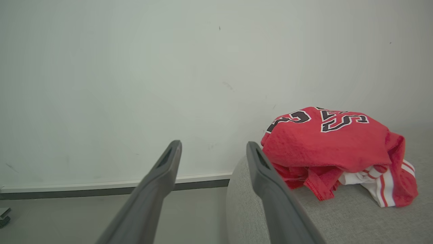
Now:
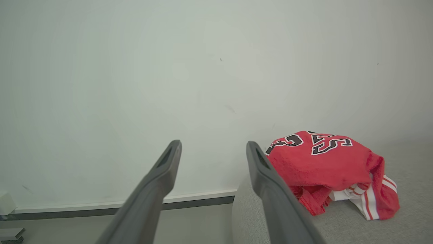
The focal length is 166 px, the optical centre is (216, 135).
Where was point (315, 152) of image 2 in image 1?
[325, 129]
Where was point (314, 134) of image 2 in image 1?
[324, 110]
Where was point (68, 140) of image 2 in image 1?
[53, 116]
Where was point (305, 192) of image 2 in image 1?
[312, 174]
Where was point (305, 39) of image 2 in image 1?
[316, 8]
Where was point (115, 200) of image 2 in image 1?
[107, 181]
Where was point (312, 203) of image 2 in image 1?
[319, 186]
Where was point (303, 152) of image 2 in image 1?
[311, 129]
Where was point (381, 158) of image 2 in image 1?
[401, 138]
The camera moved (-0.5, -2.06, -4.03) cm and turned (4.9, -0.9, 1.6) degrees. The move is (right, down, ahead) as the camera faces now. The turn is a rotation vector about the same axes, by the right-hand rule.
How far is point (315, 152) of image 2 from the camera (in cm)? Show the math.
In image 1: (325, 129)
Lens distortion: small
Corrected for the turn = (325, 129) rotated by (-4.9, 0.9, -1.6) degrees = (329, 140)
Parallax in x = 329 − 315 = 14 px
Pixels from centre = 329 − 216 = 113 px
Depth = (focal length × move right − pixels from centre × move ahead) / parallax = (166 × (-0.5) − 113 × (-4.03)) / 14 = (-83 − (-455.39)) / 14 = 372.39 / 14 = 26.6 cm
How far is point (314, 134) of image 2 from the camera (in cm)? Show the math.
In image 1: (324, 110)
Lens distortion: small
Corrected for the turn = (324, 110) rotated by (-4.9, 0.9, -1.6) degrees = (326, 121)
Parallax in y = 121 − 134 = -13 px
Pixels from centre = 121 − 135 = -14 px
Depth = (focal length × move down − pixels from centre × move ahead) / parallax = (166 × (-2.06) − (-14) × (-4.03)) / (-13) = (-341.96 − 56.42) / (-13) = -398.38 / (-13) = 30.6 cm
